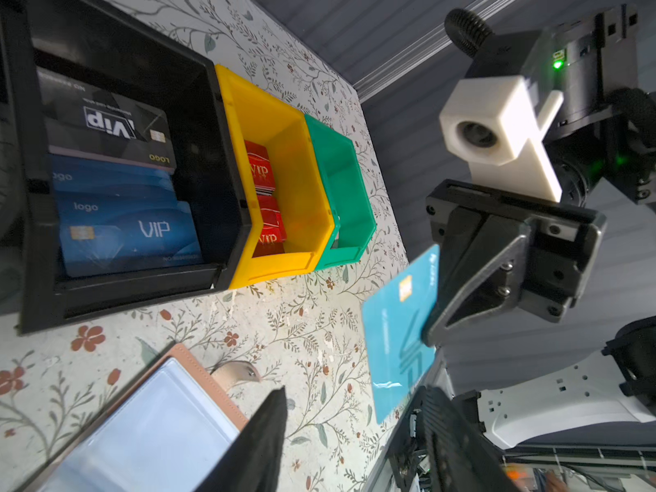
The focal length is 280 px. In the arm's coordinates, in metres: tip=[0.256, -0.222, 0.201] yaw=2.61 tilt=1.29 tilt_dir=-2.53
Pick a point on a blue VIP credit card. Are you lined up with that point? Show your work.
Blue VIP credit card: at (396, 311)
Spot straight below the gripper: (124, 429)
Gap right in the image ≈ 0.023 m
Gap up in the image ≈ 0.037 m
Image right, in the arm's axes = (cos(yaw), sin(yaw)) = (cos(2.61), sin(2.61)) = (-0.862, 0.507)
Image up, in the arm's axes = (-sin(yaw), cos(yaw)) = (-0.507, -0.862)
Move = gap right × image right + gap up × image up = 0.023 × (-0.862, 0.507) + 0.037 × (-0.507, -0.862) = (-0.039, -0.020) m
Target = tip + move = (0.256, -0.222) + (-0.039, -0.020) = (0.217, -0.242) m
Length of the move = √((-0.039)² + (-0.020)²) = 0.044 m
Lined up (within 0.02 m)? 0.044 ≥ 0.02, so no
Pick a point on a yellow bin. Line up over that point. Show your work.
Yellow bin: at (265, 121)
Spot straight below the gripper: (124, 429)
Gap right in the image ≈ 0.010 m
Gap up in the image ≈ 0.281 m
Image right, in the arm's axes = (cos(yaw), sin(yaw)) = (cos(2.61), sin(2.61)) = (-0.862, 0.507)
Image up, in the arm's axes = (-sin(yaw), cos(yaw)) = (-0.507, -0.862)
Move = gap right × image right + gap up × image up = 0.010 × (-0.862, 0.507) + 0.281 × (-0.507, -0.862) = (-0.151, -0.237) m
Target = tip + move = (0.256, -0.222) + (-0.151, -0.237) = (0.105, -0.459) m
Length of the move = √((-0.151)² + (-0.237)²) = 0.281 m
Lined up before moving (within 0.02 m)? 0.281 ≥ 0.02, so no
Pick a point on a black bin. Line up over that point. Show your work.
Black bin: at (79, 38)
Spot straight below the gripper: (124, 429)
Gap right in the image ≈ -0.125 m
Gap up in the image ≈ 0.197 m
Image right, in the arm's axes = (cos(yaw), sin(yaw)) = (cos(2.61), sin(2.61)) = (-0.862, 0.507)
Image up, in the arm's axes = (-sin(yaw), cos(yaw)) = (-0.507, -0.862)
Move = gap right × image right + gap up × image up = -0.125 × (-0.862, 0.507) + 0.197 × (-0.507, -0.862) = (0.008, -0.233) m
Target = tip + move = (0.256, -0.222) + (0.008, -0.233) = (0.264, -0.455) m
Length of the move = √(0.008² + (-0.233)²) = 0.233 m
Lined up before moving (within 0.02 m)? 0.233 ≥ 0.02, so no
